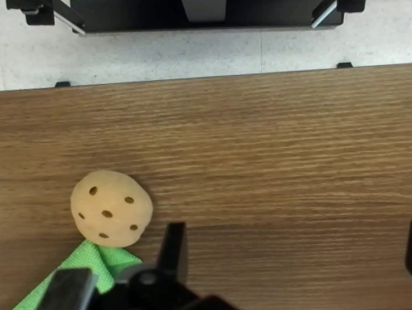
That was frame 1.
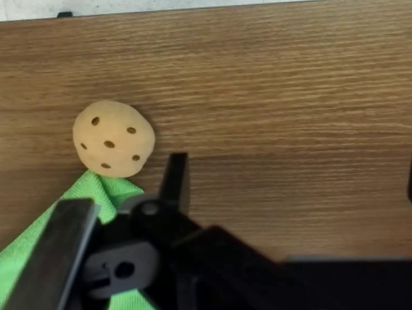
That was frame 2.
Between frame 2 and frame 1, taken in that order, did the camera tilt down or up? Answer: Up
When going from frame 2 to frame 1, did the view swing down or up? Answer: Up
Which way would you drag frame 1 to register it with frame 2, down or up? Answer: Up
